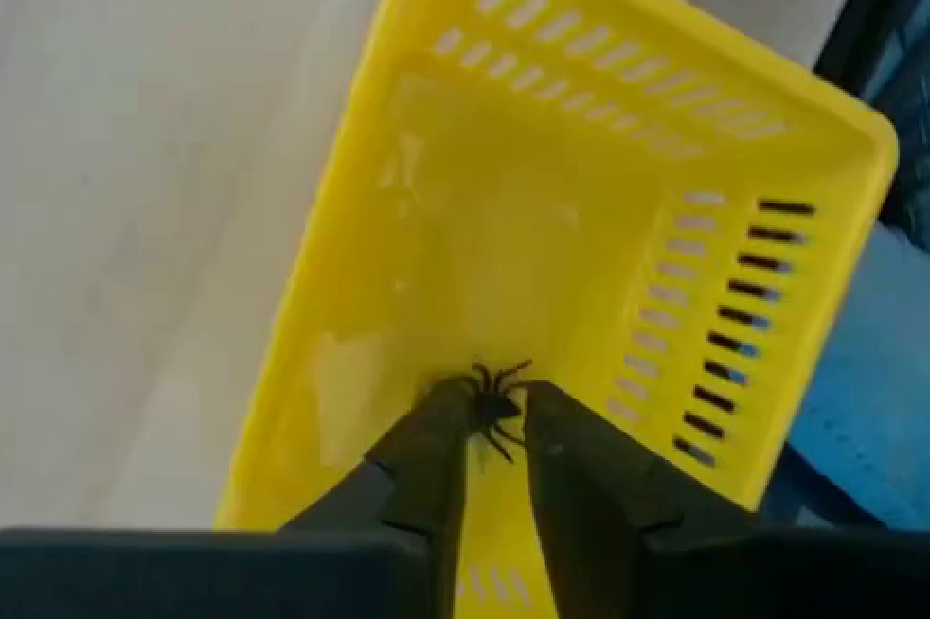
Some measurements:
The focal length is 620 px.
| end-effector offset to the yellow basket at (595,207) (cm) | 3.2 right / 2.3 up / 7.4 forward |
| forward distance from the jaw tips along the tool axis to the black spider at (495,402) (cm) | 5.8 |
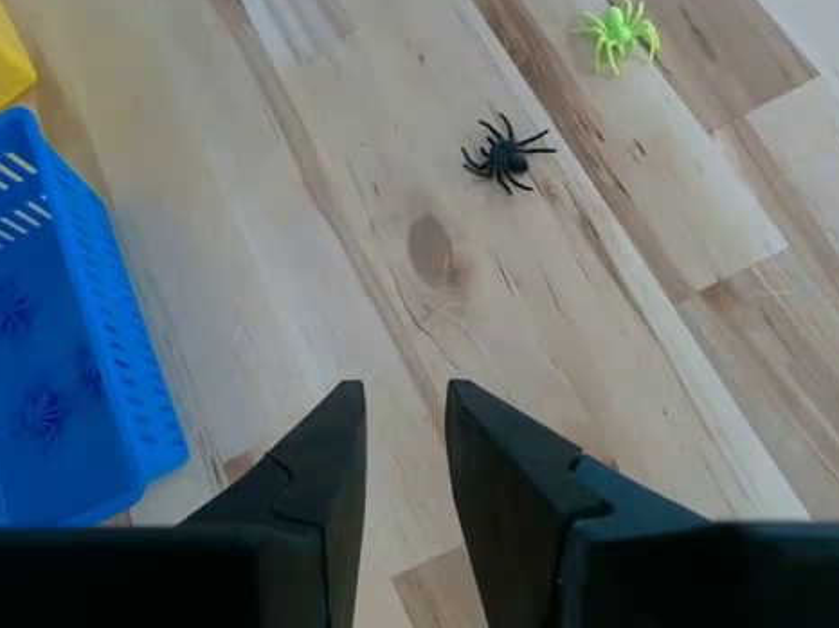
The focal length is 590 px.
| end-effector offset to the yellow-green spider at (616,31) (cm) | 9.2 right / 7.6 up / 15.6 forward |
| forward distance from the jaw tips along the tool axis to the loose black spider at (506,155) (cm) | 13.9 |
